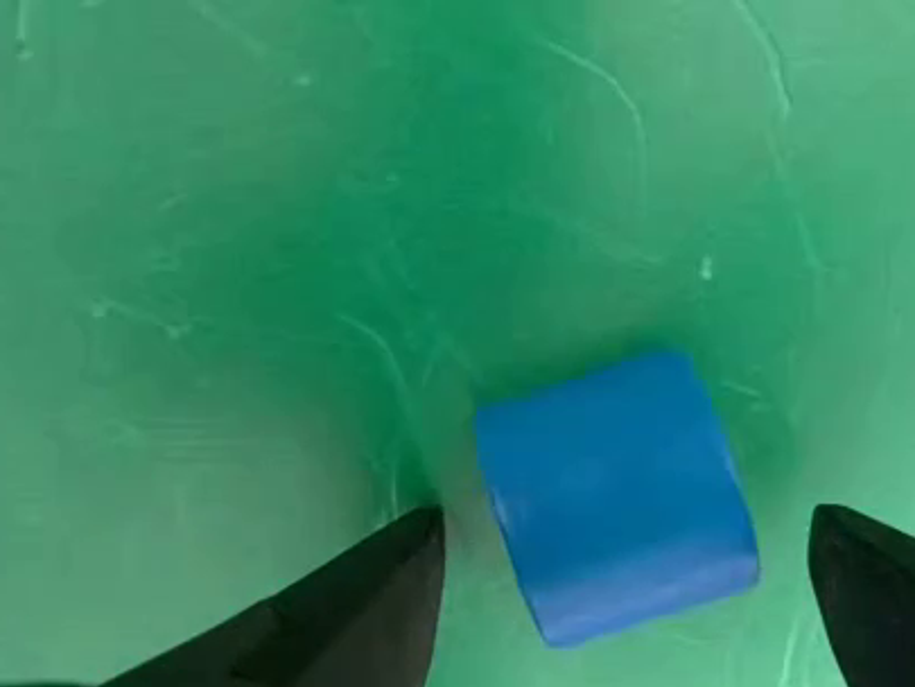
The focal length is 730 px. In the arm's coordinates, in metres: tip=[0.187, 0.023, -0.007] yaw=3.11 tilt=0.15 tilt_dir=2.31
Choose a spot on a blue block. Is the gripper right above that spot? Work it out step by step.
Blue block: pixel (606, 464)
Going straight down, the gripper lands at: (623, 534)
Gap right in the picture ≈ -0.005 m
Gap up in the picture ≈ 0.019 m
Picture right, in the arm's axes = (cos(yaw), sin(yaw)) = (cos(3.11), sin(3.11)) = (-1.000, 0.032)
Picture up, in the arm's axes = (-sin(yaw), cos(yaw)) = (-0.032, -1.000)
Move = gap right × picture right + gap up × picture up = -0.005 × (-1.000, 0.032) + 0.019 × (-0.032, -1.000) = (0.004, -0.019) m
Goal = tip + move = (0.187, 0.023) + (0.004, -0.019) = (0.191, 0.004) m
Length of the move = √(0.004² + (-0.019)²) = 0.019 m
Lined up (within 0.02 m)? 0.019 < 0.02, so yes
